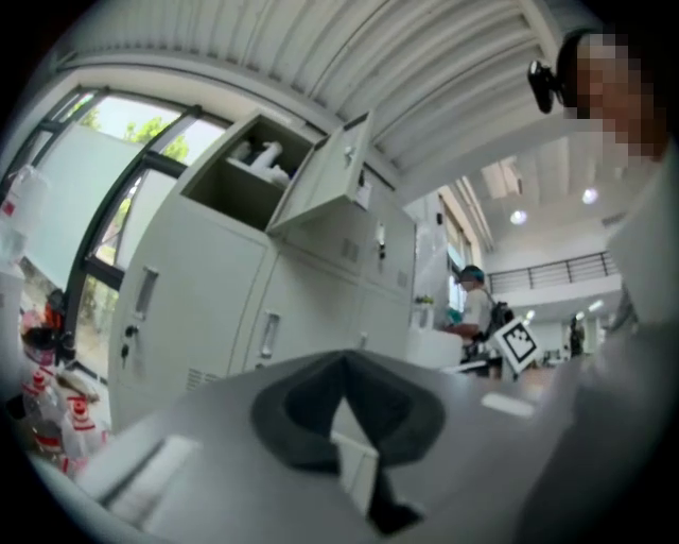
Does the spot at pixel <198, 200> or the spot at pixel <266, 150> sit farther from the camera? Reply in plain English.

My answer is the spot at pixel <266, 150>.

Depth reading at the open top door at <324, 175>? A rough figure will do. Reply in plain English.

33 cm from the camera.

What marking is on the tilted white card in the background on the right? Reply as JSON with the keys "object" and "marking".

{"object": "tilted white card", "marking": "black and white square code pattern"}

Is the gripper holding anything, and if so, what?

Nothing that can be made out

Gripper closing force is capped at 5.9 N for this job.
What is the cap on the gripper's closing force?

5.9 N

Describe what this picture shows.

A fisheye view over a grey gripper shows light grey metal lockers with one upper door open, beside windows in a bright room with people in it.

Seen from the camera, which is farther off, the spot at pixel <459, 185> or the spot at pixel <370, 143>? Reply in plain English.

My answer is the spot at pixel <459, 185>.

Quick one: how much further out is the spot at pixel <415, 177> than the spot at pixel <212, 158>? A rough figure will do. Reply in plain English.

Around 107 cm, I think.

